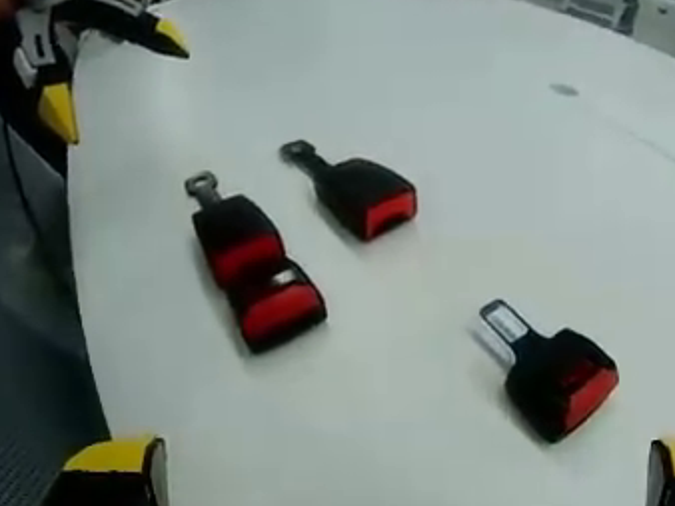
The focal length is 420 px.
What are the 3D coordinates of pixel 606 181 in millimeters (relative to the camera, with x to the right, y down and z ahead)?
(279, -80, 377)

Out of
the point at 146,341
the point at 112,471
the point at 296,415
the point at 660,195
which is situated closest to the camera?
the point at 112,471

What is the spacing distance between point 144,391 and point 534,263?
0.933 ft

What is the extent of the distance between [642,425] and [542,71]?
22.73 inches

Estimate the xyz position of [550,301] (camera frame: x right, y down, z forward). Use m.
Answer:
(0.146, 0.033, 0.266)

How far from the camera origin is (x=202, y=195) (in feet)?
1.195

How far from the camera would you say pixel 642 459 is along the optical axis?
0.566ft

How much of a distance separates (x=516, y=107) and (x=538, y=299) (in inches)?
12.71

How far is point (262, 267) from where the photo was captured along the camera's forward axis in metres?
0.272

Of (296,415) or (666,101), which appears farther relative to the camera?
(666,101)

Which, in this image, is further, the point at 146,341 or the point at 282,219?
the point at 282,219

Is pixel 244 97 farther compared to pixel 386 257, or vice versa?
pixel 244 97

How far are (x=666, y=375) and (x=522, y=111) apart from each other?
37.9cm

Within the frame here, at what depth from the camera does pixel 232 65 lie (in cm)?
61.8

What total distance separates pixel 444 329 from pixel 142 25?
354 millimetres

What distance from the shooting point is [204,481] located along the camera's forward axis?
191 mm

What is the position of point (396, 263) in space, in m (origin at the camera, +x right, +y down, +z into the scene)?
(0.042, 0.007, 0.301)

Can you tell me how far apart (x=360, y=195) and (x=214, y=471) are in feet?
0.685

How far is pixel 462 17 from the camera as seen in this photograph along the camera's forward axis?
2.559 feet

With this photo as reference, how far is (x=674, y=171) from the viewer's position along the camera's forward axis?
15.80 inches

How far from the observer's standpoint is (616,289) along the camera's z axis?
0.268m

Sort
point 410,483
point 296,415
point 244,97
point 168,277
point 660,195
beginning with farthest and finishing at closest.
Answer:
1. point 244,97
2. point 660,195
3. point 168,277
4. point 296,415
5. point 410,483

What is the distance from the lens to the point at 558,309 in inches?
10.23
